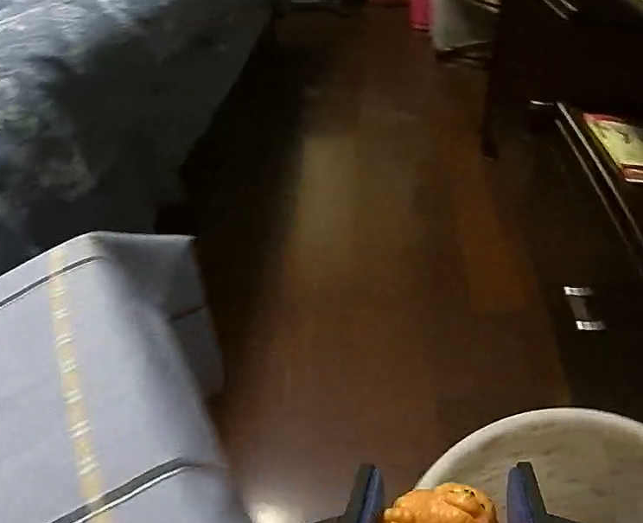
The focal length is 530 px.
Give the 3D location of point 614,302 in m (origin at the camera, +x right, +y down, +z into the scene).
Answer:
(0.353, 0.043, 0.574)

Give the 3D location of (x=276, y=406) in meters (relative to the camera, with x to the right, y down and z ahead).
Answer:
(-0.076, 0.224, 0.810)

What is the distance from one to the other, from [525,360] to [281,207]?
2.093 feet

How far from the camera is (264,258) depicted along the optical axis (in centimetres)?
107.4

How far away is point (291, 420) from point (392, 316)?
26.7 centimetres

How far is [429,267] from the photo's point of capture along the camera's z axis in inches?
40.11

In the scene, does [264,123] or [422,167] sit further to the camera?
[264,123]

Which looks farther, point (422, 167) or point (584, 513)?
point (422, 167)

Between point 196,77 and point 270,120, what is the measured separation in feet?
1.804

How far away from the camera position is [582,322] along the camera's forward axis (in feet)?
2.098

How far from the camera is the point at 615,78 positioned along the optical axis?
2.313 feet

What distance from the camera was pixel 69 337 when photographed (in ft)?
0.880

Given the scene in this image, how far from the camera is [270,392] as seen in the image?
0.833 meters

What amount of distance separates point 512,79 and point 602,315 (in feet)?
2.015

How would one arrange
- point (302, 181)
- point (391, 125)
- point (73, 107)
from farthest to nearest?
point (391, 125) > point (302, 181) > point (73, 107)

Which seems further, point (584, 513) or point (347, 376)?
point (347, 376)

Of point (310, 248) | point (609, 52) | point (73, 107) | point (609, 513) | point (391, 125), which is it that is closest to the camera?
point (609, 513)

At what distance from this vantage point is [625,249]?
540mm

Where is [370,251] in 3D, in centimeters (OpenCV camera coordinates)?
(9.8, -2.1, 107.0)

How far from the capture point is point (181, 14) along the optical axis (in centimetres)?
79.6

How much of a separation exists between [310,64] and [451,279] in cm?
123.4

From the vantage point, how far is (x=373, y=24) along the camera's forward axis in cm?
224.7

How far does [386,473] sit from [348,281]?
1.315 feet
